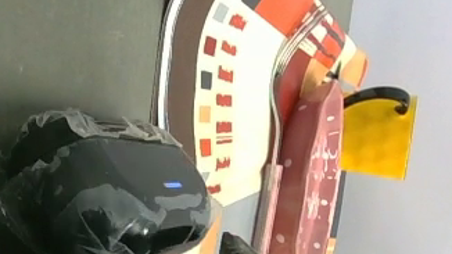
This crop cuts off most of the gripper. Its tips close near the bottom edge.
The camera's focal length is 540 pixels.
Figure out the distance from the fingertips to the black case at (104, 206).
The distance separating the black case from the fingertips is 0.05 meters.

